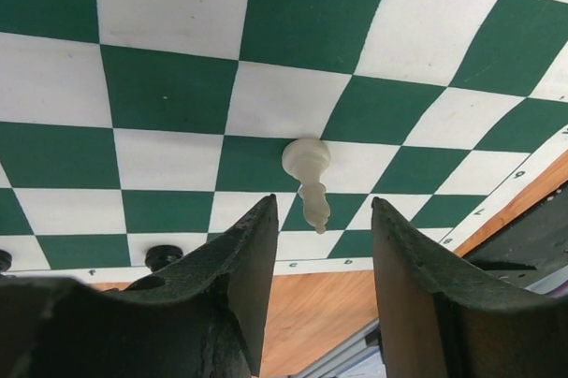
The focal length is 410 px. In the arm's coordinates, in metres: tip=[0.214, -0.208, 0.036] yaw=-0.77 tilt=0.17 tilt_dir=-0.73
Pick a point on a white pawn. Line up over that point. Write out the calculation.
White pawn: pixel (305, 153)
Spot straight below the gripper: (322, 196)
Gap right in the picture: about -0.003 m
Gap up in the picture: about 0.005 m
Picture right, in the arm's axes = (cos(yaw), sin(yaw)) = (cos(-0.77), sin(-0.77)) = (0.718, -0.696)
Picture up, in the arm's axes = (-sin(yaw), cos(yaw)) = (0.696, 0.718)
Move = gap right * picture right + gap up * picture up = -0.003 * (0.718, -0.696) + 0.005 * (0.696, 0.718) = (0.001, 0.006) m
New position = tip + move = (0.214, -0.208) + (0.001, 0.006) = (0.215, -0.202) m
Length of the move = sqrt(0.001^2 + 0.006^2) = 0.006 m
Lined up before the move (within 0.02 m)? 0.006 < 0.02, so yes
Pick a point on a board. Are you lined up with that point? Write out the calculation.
Board: pixel (143, 52)
Spot straight below the gripper: (322, 196)
Gap right in the picture: about -0.049 m
Gap up in the picture: about 0.056 m
Picture right, in the arm's axes = (cos(yaw), sin(yaw)) = (cos(-0.77), sin(-0.77)) = (0.718, -0.696)
Picture up, in the arm's axes = (-sin(yaw), cos(yaw)) = (0.696, 0.718)
Move = gap right * picture right + gap up * picture up = -0.049 * (0.718, -0.696) + 0.056 * (0.696, 0.718) = (0.004, 0.074) m
New position = tip + move = (0.214, -0.208) + (0.004, 0.074) = (0.218, -0.134) m
Length of the move = sqrt(0.004^2 + 0.074^2) = 0.074 m
Lined up (within 0.02 m)? 0.074 >= 0.02, so no
